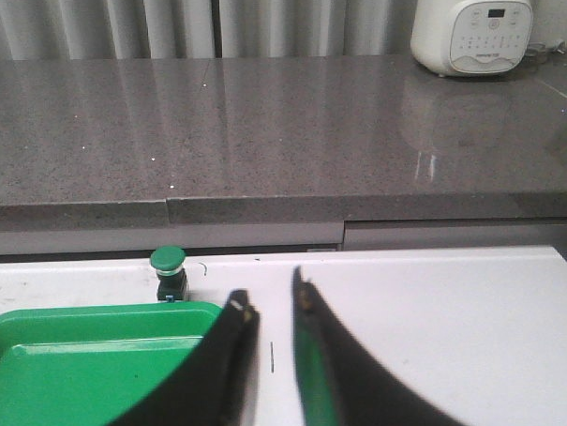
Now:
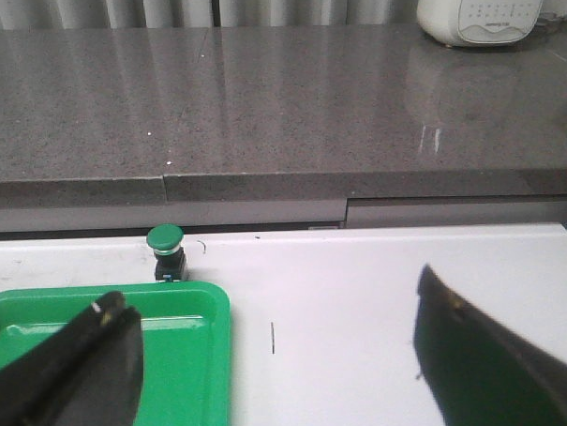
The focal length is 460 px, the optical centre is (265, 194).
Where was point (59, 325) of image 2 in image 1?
[65, 344]
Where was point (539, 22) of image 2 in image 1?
[528, 53]
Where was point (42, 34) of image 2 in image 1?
[50, 64]
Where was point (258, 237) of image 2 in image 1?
[258, 259]
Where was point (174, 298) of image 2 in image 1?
[176, 318]
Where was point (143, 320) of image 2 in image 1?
[145, 340]
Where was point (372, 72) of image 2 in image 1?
[368, 101]
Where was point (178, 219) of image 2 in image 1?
[180, 241]
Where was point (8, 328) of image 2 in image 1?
[14, 348]
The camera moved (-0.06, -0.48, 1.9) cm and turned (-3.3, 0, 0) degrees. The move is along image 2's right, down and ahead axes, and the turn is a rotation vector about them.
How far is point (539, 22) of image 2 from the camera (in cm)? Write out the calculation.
In image 1: (528, 53)
Lens distortion: small
Corrected for the turn = (528, 53) rotated by (3.3, 0, 0) degrees = (533, 23)
Disparity in x = 533 − 539 = -6 px, too small to triangulate
Estimated depth ≈ 101.5 cm
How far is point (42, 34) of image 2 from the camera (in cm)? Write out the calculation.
In image 1: (50, 64)
Lens distortion: small
Corrected for the turn = (50, 64) rotated by (3.3, 0, 0) degrees = (46, 35)
Disparity in x = 46 − 42 = 4 px, too small to triangulate
Estimated depth ≈ 102.9 cm
